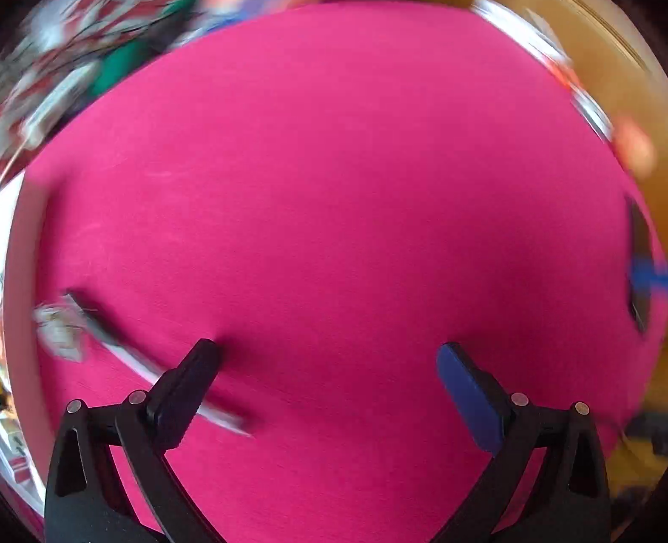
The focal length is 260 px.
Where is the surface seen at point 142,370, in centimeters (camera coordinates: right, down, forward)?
(-10.4, 5.4, 10.7)

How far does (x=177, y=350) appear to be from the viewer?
113 mm

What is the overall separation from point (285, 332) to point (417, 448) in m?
0.10

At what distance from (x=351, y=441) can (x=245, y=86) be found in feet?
0.78

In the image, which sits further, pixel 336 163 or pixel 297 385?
pixel 336 163

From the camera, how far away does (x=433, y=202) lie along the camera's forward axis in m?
0.14

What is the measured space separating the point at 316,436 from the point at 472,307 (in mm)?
107

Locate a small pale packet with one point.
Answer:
(60, 330)

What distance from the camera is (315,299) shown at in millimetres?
125

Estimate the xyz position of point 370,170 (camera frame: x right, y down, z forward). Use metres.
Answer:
(0.021, -0.058, 0.142)

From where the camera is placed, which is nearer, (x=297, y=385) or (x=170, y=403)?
(x=170, y=403)

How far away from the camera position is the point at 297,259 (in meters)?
0.13

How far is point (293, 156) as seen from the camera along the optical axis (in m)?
0.14

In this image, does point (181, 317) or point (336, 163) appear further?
point (336, 163)

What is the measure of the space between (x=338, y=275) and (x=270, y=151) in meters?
0.08

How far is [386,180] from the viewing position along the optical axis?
142 millimetres

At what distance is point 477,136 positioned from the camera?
15.8 centimetres

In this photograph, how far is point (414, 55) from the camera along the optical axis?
0.577 ft
